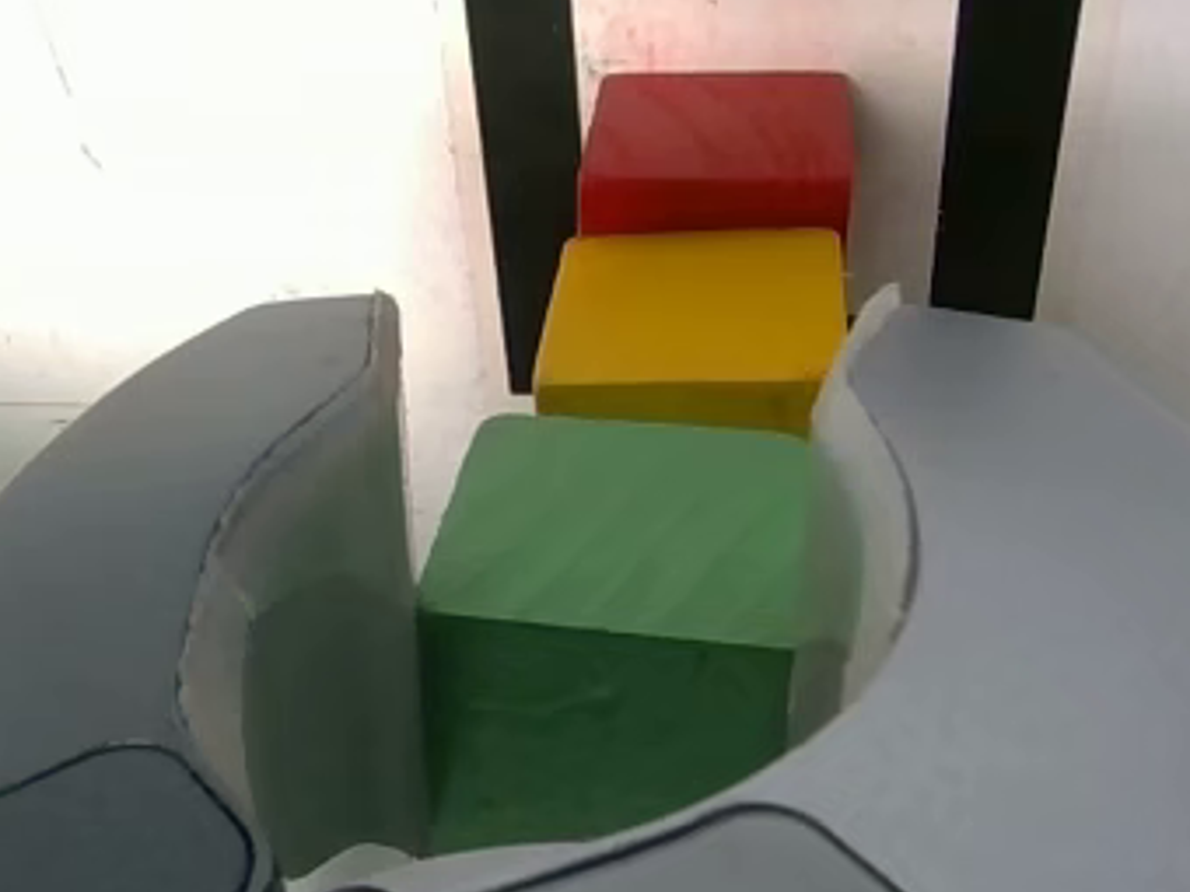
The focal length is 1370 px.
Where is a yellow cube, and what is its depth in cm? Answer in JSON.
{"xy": [719, 327], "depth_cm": 18.6}
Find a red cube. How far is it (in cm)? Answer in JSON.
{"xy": [687, 152], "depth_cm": 21.2}
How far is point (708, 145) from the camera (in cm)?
21.3
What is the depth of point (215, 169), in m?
0.262
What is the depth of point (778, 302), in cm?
18.9
